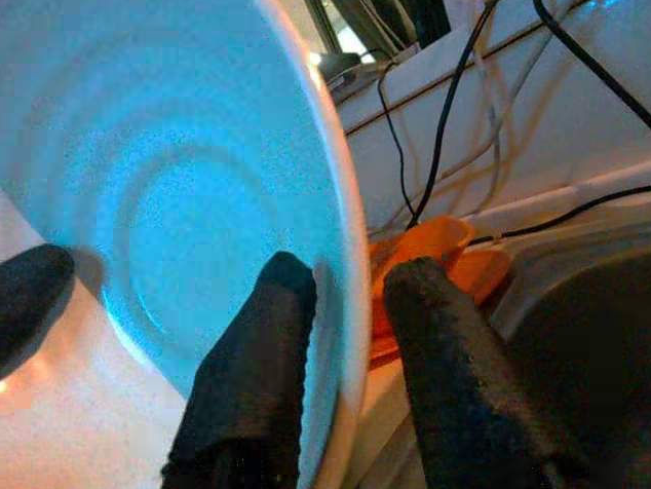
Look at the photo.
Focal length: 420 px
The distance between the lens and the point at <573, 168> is 42 cm.
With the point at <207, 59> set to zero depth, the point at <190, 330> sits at 4 cm.
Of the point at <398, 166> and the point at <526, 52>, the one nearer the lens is the point at <526, 52>.
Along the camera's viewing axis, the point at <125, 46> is 12 cm out.
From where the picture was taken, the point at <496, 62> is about 41 cm away.
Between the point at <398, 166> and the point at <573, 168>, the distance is 19 cm.
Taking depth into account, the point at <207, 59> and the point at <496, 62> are 39 cm apart.
